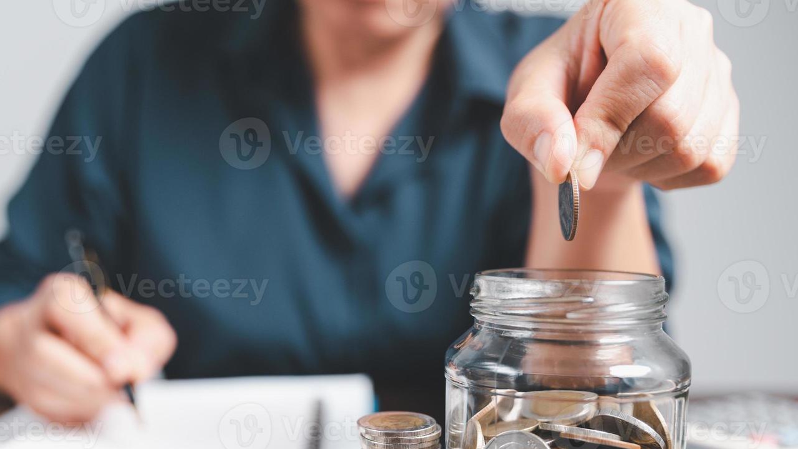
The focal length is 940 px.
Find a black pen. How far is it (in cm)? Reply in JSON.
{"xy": [95, 284], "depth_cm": 57.3}
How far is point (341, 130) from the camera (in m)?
0.77
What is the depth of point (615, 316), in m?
0.30
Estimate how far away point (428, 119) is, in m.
0.76
